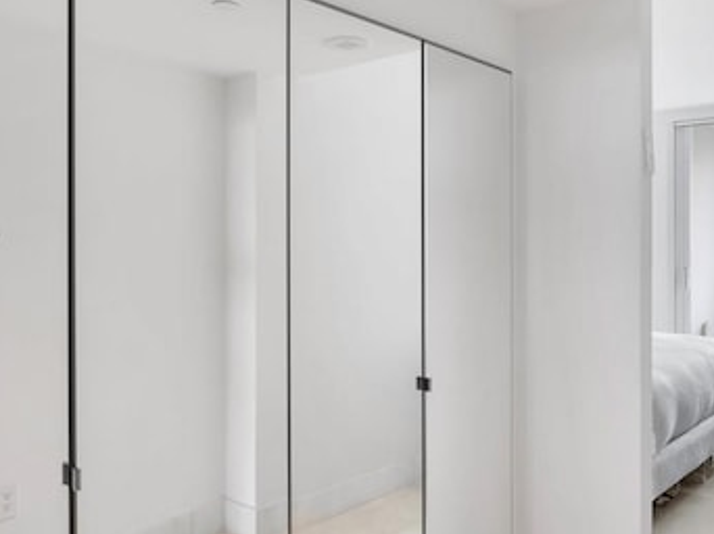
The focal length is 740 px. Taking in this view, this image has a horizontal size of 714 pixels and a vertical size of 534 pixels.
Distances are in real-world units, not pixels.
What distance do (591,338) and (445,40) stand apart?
1092 mm

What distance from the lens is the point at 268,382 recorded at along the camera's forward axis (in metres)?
1.76

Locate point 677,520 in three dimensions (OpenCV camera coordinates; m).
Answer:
(1.66, 1.31, 3.79)

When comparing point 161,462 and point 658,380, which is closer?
point 161,462

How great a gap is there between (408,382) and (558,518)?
83cm

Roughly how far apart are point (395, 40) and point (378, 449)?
117cm

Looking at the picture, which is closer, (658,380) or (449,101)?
(449,101)

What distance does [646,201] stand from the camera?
7.85 feet

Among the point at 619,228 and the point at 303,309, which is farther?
the point at 619,228

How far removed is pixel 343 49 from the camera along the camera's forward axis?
1.94 metres

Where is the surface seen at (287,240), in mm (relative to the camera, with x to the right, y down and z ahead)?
(-165, -65, 1782)

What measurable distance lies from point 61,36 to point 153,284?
0.50m

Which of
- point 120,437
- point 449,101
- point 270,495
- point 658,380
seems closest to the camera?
point 120,437

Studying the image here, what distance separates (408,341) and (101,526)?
102 centimetres

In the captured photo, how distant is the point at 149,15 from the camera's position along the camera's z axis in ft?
4.87

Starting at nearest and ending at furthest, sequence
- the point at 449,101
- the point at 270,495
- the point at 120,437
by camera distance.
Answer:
the point at 120,437 → the point at 270,495 → the point at 449,101

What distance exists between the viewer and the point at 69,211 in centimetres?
137

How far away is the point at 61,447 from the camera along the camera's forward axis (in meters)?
1.39

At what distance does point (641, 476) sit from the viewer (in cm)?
237

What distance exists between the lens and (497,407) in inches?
100

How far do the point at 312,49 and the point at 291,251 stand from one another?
51 centimetres

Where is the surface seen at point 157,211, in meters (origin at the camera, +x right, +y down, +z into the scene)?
(-0.40, -0.11, 1.51)

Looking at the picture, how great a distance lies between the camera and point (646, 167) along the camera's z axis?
7.76 ft
